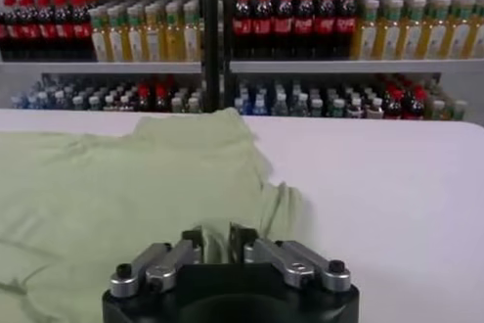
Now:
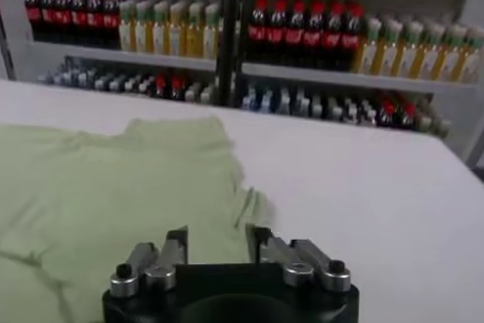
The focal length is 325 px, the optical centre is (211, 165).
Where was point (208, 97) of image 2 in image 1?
[197, 102]
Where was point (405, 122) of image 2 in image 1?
[415, 108]
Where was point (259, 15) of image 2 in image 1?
[243, 6]
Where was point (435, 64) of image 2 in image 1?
[444, 39]
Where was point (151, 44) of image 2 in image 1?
[128, 51]
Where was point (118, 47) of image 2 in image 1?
[94, 58]
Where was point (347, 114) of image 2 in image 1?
[350, 104]
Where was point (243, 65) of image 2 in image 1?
[231, 63]
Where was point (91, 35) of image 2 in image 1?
[63, 48]
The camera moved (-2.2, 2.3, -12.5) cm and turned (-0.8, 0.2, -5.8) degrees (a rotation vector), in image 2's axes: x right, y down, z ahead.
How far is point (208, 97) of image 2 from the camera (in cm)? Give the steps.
In image 1: (197, 102)
Lens distortion: small
Corrected for the turn = (197, 102) rotated by (0.8, -0.2, 5.8) degrees = (203, 96)
Shift in x = 203 - 208 = -5 px, too small to triangulate
Depth ≈ 142.6 cm
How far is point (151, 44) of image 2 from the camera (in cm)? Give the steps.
In image 1: (128, 51)
Lens distortion: small
Corrected for the turn = (128, 51) rotated by (0.8, -0.2, 5.8) degrees = (139, 38)
Shift in x = 139 - 151 = -12 px
Pixels from centre = 139 - 211 = -72 px
Depth = (focal length × move right - pixels from centre × move ahead) / shift = (325 × (-2.2) - (-72) × (-12.5)) / (-12) = (-715 - 900) / (-12) = -1615 / (-12) = 134.6 cm
